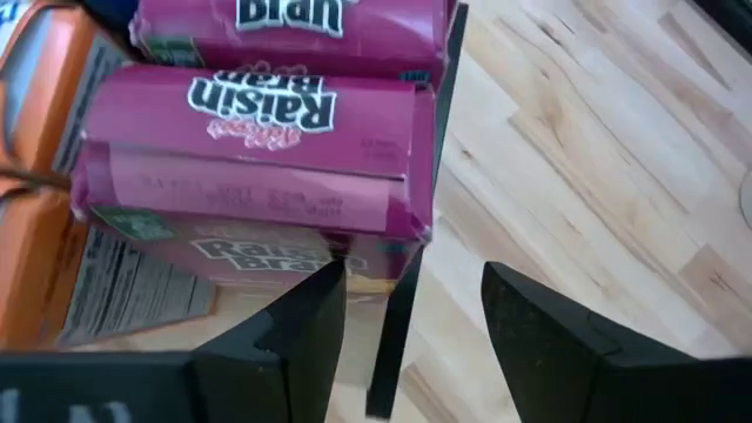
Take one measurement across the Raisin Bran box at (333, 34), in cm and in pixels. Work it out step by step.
Physical size ≈ 7.0 cm
Endpoints: (133, 18), (445, 43)
Size in the image = sqrt((445 - 133)^2 + (43 - 18)^2) = 313 px
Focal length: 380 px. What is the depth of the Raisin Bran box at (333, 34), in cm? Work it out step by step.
Depth = focal length * physical size / size in the image = 380 * 7.0 / 313 = 8.5 cm
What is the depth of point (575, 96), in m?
0.383
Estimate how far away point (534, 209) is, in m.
0.363
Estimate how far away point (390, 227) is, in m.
0.078
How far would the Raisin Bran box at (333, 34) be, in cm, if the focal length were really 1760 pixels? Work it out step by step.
Depth = focal length * physical size / size in the image = 1760 * 7.0 / 313 = 39.4 cm
